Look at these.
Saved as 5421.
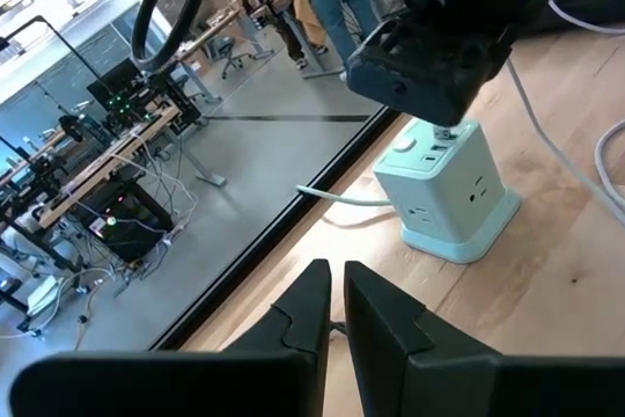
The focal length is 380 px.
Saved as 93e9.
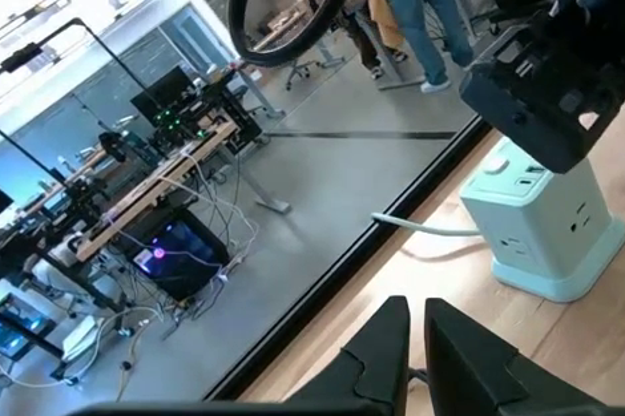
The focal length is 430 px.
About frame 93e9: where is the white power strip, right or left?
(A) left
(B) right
B
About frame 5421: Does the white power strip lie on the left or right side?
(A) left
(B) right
B
